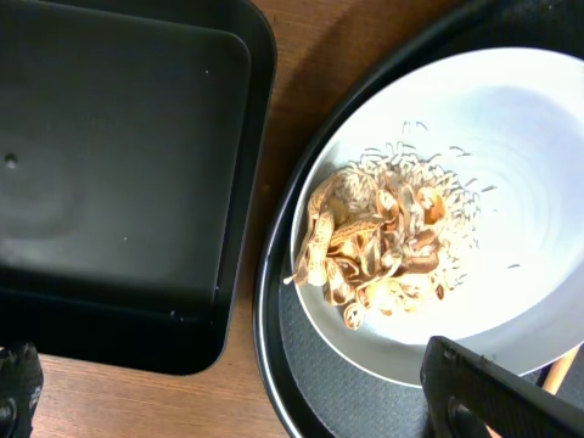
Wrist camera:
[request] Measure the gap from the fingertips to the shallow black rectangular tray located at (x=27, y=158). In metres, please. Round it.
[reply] 0.18 metres
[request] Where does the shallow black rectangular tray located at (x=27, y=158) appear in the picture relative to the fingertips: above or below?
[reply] Above
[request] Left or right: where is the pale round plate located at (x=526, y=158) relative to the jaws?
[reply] Right
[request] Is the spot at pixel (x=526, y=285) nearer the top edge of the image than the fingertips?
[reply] Yes
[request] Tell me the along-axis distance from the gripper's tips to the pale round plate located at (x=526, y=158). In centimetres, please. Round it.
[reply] 13 centimetres
